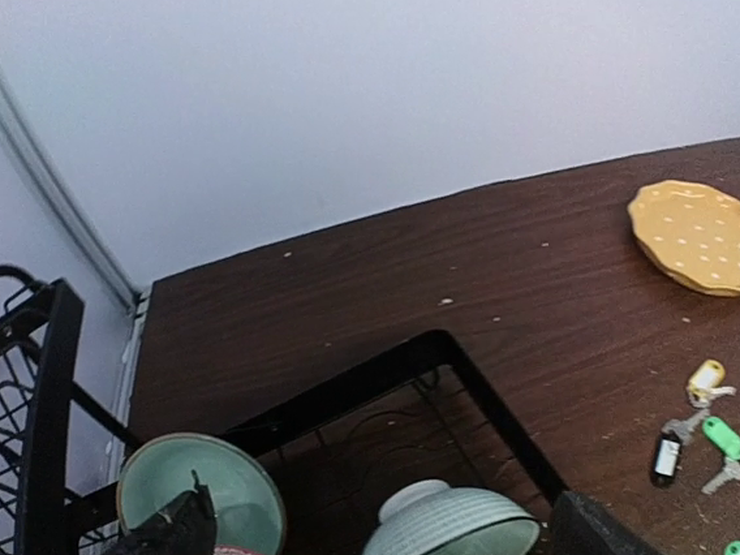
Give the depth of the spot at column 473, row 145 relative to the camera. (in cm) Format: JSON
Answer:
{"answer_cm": 52.6}
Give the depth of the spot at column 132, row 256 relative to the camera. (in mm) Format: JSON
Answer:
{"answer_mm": 538}
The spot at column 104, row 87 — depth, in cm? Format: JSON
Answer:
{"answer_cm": 39.1}
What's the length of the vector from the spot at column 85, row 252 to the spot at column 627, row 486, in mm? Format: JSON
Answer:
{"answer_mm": 644}
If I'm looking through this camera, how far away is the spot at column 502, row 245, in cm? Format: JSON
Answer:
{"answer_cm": 47.9}
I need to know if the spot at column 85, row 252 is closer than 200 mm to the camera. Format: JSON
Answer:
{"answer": false}
